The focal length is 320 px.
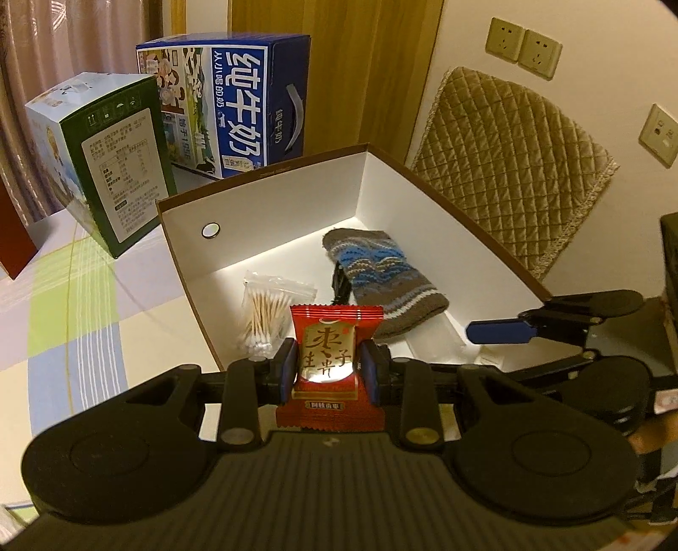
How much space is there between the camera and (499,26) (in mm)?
443

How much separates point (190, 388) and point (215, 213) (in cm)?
24.0

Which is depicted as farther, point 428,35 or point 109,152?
point 428,35

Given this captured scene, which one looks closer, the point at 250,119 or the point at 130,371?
the point at 130,371

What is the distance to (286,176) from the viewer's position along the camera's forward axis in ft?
1.014

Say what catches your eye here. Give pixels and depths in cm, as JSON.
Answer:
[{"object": "red foil snack packet", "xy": [335, 360], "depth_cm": 14.2}, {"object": "white cardboard box", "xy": [271, 204], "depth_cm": 32.4}]

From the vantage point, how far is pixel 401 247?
1.222 feet

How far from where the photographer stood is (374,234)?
1.196 ft

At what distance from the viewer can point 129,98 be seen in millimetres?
250

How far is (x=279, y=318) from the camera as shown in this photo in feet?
0.979

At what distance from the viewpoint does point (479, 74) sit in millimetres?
521

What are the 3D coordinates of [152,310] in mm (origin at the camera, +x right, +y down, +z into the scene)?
(-195, 45, 304)

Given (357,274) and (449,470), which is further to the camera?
(357,274)

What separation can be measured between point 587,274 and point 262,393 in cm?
72.4

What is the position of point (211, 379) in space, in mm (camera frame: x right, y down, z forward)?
(-39, 36, 94)

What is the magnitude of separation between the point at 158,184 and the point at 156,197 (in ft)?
0.060

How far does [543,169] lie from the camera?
47.9 cm

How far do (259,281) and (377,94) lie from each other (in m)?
0.536
